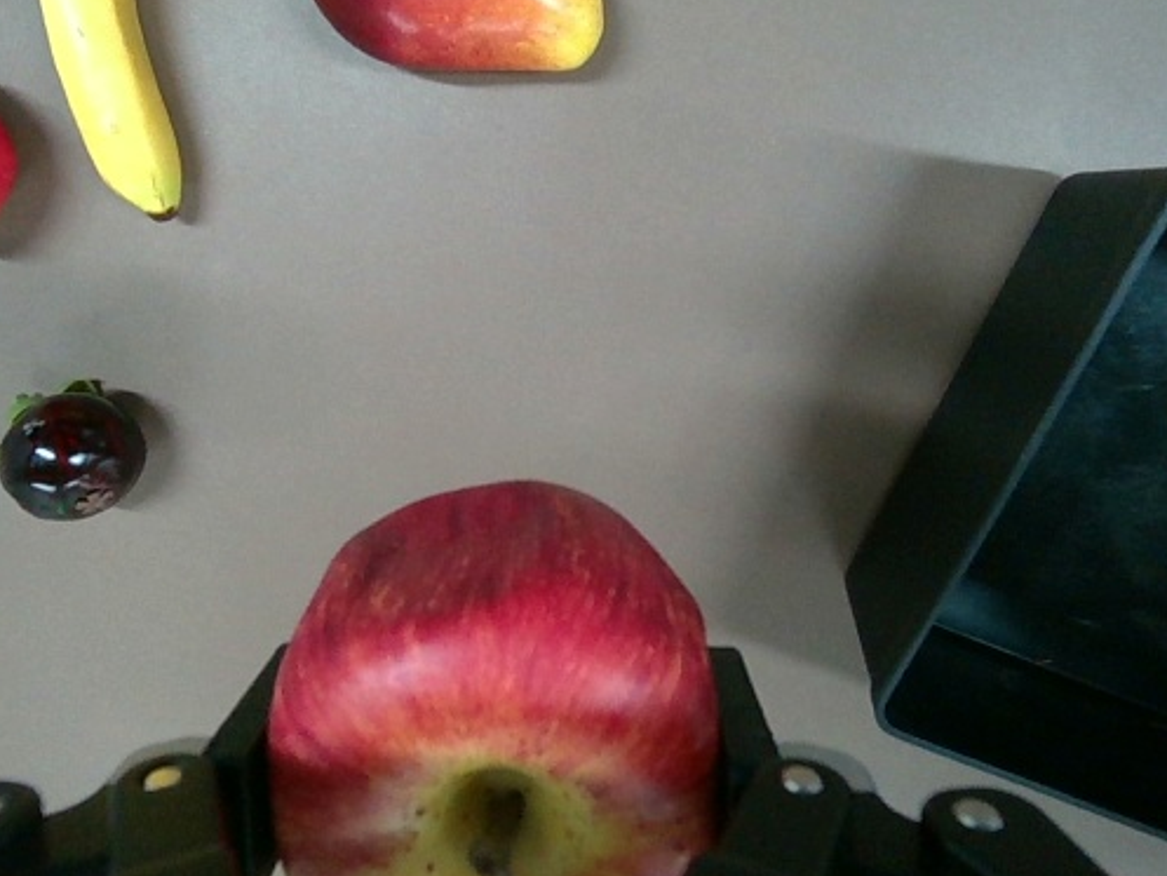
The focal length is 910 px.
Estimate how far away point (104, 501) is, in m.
0.420
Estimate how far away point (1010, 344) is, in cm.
37.6
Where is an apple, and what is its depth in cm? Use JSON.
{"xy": [496, 703], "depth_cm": 11.2}
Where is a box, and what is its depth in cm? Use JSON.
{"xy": [1081, 567], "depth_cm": 44.7}
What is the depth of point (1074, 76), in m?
0.398
